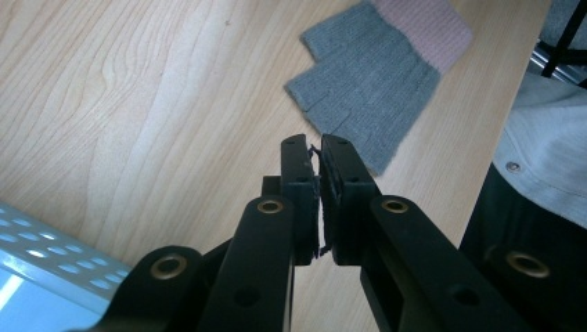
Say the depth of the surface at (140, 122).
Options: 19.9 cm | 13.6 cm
19.9 cm
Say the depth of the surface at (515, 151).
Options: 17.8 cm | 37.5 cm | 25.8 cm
25.8 cm
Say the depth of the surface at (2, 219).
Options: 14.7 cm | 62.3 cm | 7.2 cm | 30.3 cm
14.7 cm
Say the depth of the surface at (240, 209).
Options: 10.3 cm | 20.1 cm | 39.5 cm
20.1 cm
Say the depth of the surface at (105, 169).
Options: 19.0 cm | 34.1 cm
19.0 cm
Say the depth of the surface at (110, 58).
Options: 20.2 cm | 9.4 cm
20.2 cm
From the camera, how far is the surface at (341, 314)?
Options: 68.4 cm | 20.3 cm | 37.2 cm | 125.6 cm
20.3 cm
